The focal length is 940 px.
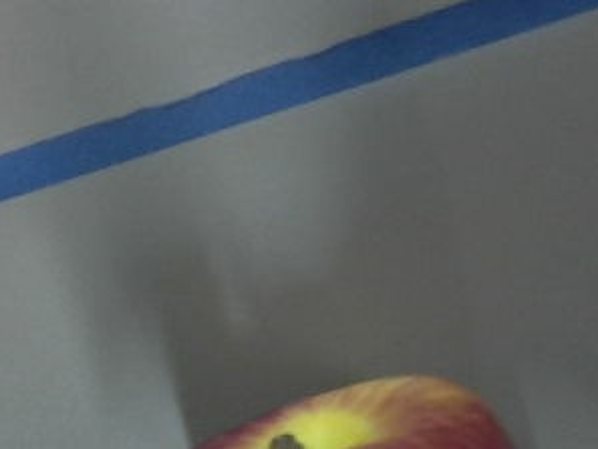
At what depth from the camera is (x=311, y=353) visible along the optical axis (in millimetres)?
213

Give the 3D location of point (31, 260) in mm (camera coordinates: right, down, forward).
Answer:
(-61, 8, 217)

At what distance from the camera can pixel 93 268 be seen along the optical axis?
21.6 cm

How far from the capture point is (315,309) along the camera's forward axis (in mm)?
211

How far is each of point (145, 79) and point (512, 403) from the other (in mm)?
108

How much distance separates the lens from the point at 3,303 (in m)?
0.219

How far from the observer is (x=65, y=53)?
0.210 m

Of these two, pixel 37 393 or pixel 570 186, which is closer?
pixel 570 186

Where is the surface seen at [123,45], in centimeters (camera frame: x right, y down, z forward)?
(-3.8, -3.9, 20.9)

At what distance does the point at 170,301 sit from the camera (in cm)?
21.5

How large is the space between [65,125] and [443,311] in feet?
0.306

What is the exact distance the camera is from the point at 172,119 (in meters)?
0.208

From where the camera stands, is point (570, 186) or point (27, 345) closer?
point (570, 186)

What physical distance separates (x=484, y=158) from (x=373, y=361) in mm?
51

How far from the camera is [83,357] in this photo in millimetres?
219

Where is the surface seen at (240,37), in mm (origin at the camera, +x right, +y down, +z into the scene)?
(-13, -40, 206)

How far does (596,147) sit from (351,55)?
56mm

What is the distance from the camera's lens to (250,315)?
0.214m

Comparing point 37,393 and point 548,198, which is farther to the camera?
point 37,393

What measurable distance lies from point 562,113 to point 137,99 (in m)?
0.092

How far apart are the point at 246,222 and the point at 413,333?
0.045 metres
